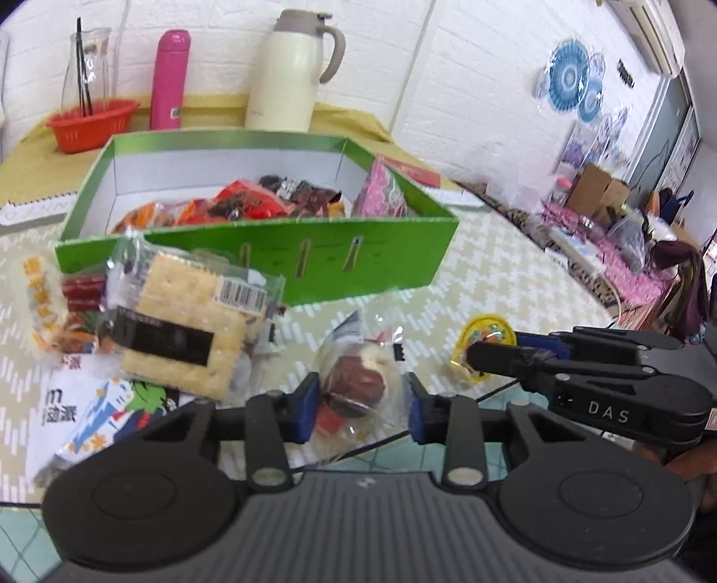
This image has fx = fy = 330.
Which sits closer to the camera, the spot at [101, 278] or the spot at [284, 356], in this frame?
The spot at [101, 278]
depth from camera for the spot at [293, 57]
465 mm
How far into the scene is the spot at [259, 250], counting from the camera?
181 mm
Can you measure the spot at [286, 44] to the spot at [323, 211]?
423 mm
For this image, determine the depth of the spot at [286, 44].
448 mm
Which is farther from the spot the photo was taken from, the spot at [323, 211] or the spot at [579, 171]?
The spot at [579, 171]
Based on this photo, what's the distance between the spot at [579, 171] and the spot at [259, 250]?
1611 mm
